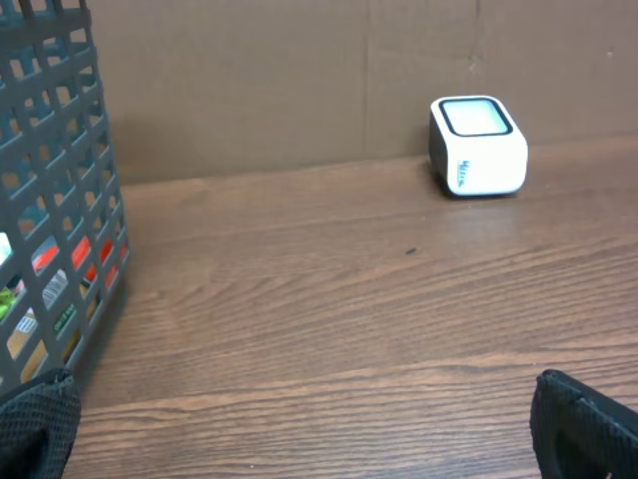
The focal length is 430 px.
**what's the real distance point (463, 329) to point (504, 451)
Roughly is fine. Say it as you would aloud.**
ten centimetres

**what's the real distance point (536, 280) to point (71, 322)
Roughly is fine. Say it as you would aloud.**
thirty-six centimetres

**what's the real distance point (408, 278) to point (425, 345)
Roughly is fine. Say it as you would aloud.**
eight centimetres

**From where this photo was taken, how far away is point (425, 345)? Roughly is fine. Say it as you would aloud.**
thirty-two centimetres

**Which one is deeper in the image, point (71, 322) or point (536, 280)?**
point (536, 280)

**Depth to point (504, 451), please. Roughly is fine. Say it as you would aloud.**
twenty-five centimetres

